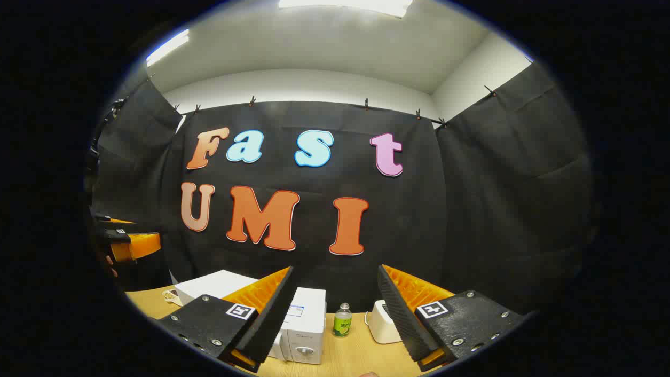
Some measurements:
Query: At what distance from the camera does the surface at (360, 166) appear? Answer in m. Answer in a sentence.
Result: The depth of the surface at (360, 166) is 0.795 m.
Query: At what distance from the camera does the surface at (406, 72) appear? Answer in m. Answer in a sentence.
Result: The depth of the surface at (406, 72) is 1.319 m.
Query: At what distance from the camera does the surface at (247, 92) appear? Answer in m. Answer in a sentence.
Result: The depth of the surface at (247, 92) is 1.244 m.
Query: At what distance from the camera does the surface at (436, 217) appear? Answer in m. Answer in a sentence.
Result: The depth of the surface at (436, 217) is 0.752 m.
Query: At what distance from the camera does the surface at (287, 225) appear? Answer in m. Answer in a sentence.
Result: The depth of the surface at (287, 225) is 0.705 m.
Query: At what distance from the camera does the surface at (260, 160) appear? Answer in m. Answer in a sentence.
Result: The depth of the surface at (260, 160) is 0.774 m.
